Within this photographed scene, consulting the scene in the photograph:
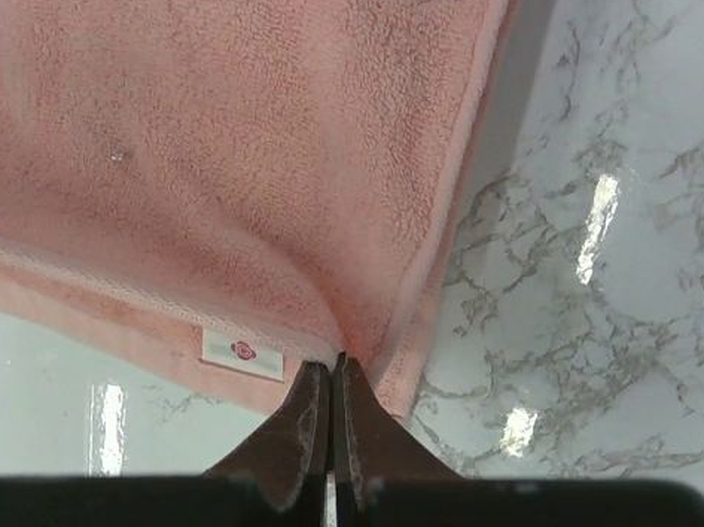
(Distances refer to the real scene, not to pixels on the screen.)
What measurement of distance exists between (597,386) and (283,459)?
0.402ft

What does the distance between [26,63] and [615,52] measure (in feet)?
0.587

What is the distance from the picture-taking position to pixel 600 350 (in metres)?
0.170

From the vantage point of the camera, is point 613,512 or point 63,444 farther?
point 63,444

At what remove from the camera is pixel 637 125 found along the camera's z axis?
15.3 cm

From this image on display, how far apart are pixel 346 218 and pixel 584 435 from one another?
0.324 feet

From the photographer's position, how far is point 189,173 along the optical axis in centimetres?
18.3

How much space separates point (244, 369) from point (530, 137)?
12.1 cm

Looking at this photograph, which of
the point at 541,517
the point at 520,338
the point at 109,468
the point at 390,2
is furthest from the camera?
the point at 109,468

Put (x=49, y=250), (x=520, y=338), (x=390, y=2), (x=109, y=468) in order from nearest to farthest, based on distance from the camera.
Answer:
1. (x=390, y=2)
2. (x=520, y=338)
3. (x=49, y=250)
4. (x=109, y=468)

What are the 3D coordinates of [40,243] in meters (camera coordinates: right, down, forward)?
(-0.108, -0.007, 0.198)

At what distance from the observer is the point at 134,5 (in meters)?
0.175

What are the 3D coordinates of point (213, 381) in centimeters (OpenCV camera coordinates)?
(-5.1, 4.4, 21.3)

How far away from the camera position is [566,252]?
166 mm

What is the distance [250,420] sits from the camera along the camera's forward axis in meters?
0.214

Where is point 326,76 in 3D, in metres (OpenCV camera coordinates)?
(-0.007, -0.052, 0.165)

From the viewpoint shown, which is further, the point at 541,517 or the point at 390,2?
the point at 390,2

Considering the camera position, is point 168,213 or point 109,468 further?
point 109,468

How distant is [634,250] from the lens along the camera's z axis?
160 mm

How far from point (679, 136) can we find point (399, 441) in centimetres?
11.4

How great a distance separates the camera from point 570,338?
171 millimetres

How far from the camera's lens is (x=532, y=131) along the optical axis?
161mm

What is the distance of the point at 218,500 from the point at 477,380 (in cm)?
15.9
